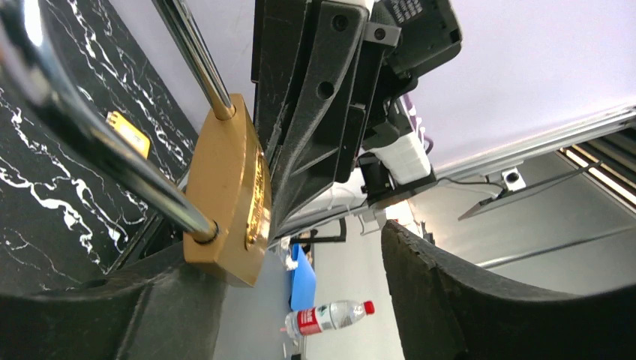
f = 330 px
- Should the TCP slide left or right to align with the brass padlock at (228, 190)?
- left
